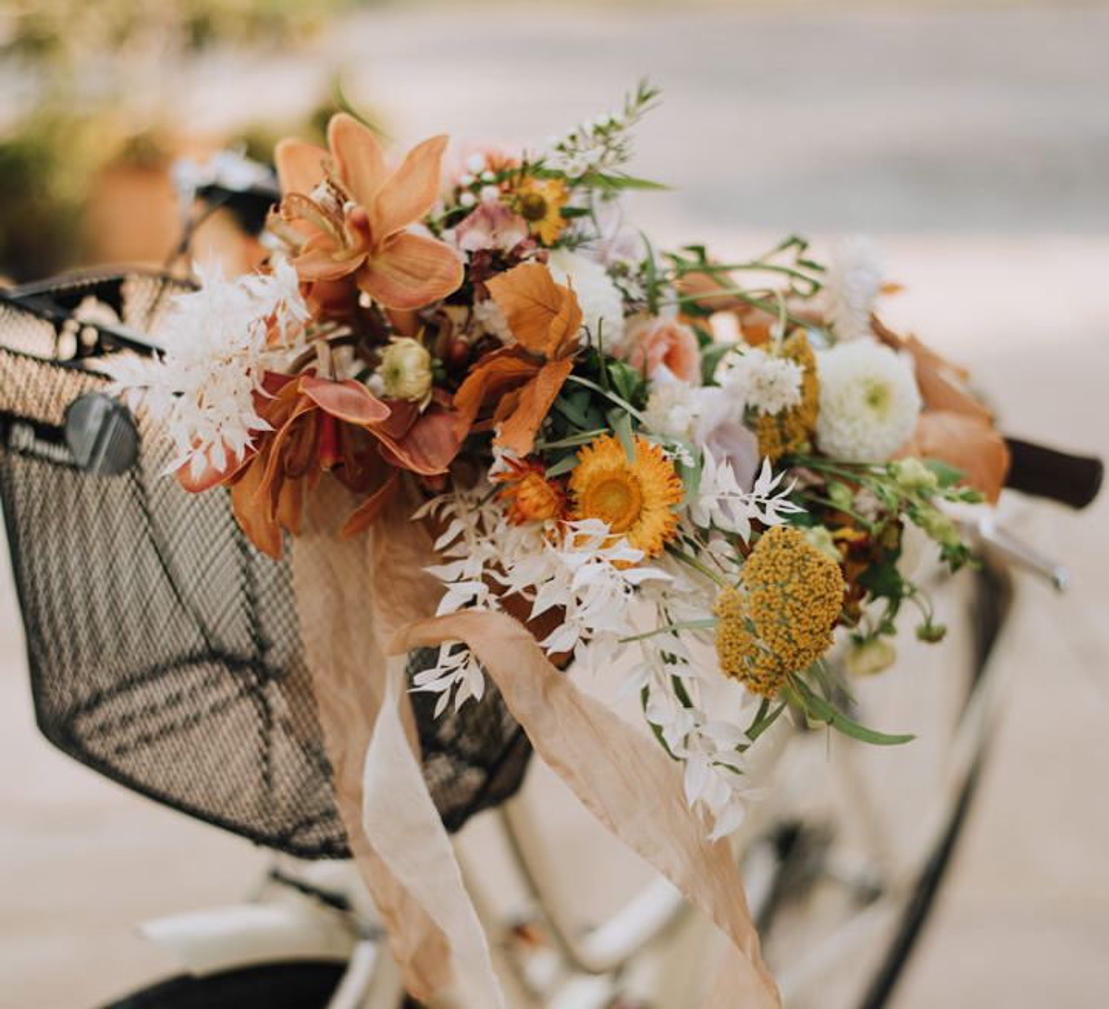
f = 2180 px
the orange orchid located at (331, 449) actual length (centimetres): 13.5
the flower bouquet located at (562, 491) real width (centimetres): 41.7
